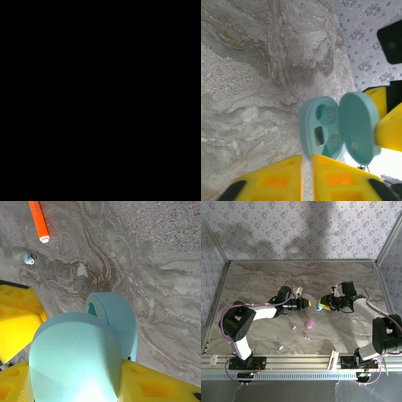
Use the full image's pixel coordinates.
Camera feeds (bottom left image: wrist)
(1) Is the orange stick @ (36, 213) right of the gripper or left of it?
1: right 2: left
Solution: 2
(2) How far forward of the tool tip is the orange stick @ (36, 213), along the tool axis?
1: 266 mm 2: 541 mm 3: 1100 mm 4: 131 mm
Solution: 1
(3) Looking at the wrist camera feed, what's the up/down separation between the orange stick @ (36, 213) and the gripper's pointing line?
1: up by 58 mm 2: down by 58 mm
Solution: 1
